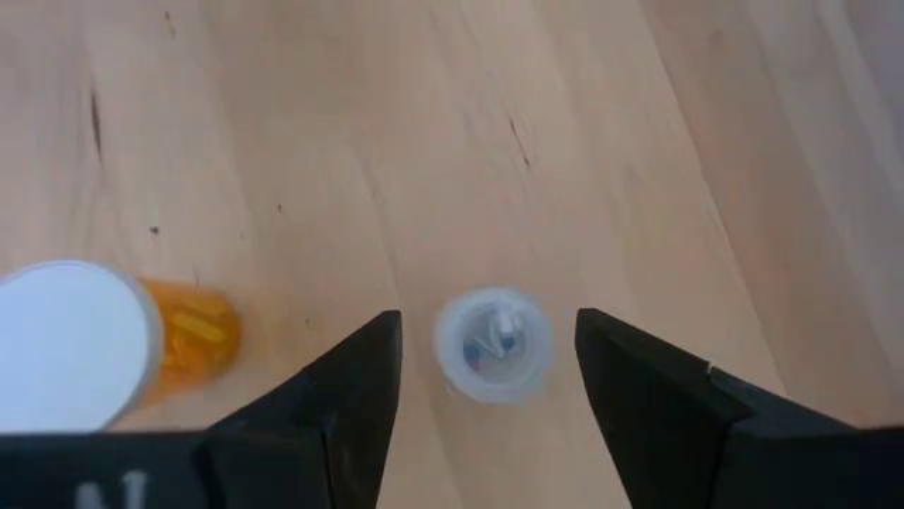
The approach-axis offset between the TCP and the small bottle at (495, 330) is 0.013 metres.
The lateral offset of the white cap at (79, 316) from the gripper fingertips is 0.101 metres left.
Along the camera's viewing axis, the white cap at (79, 316) is 0.111 metres out.
